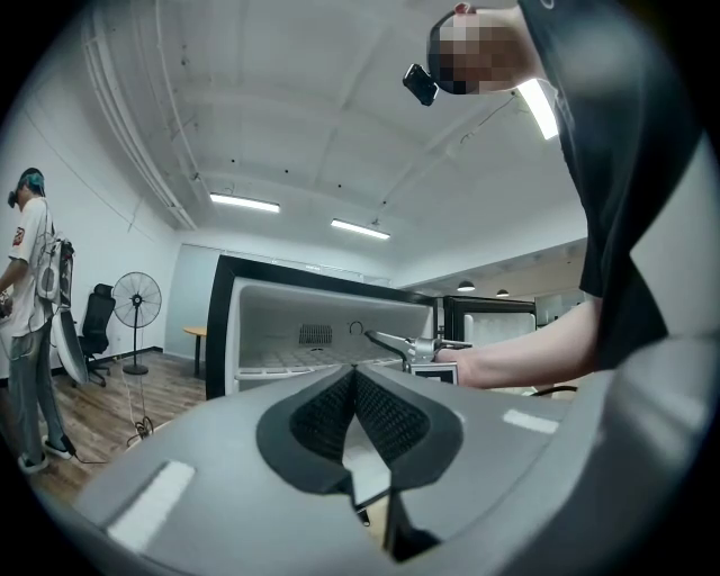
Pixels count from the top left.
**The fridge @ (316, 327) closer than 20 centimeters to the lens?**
No.

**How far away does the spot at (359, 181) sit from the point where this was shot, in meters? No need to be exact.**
The depth is 3.30 meters.

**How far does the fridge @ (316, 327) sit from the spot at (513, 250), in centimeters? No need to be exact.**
My estimate is 407 centimeters.

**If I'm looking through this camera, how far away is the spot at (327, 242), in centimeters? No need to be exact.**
Somewhere near 506 centimeters.

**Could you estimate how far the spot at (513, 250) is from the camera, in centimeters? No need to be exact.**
Depth: 272 centimeters.

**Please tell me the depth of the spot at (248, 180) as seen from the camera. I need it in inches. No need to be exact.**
About 121 inches.

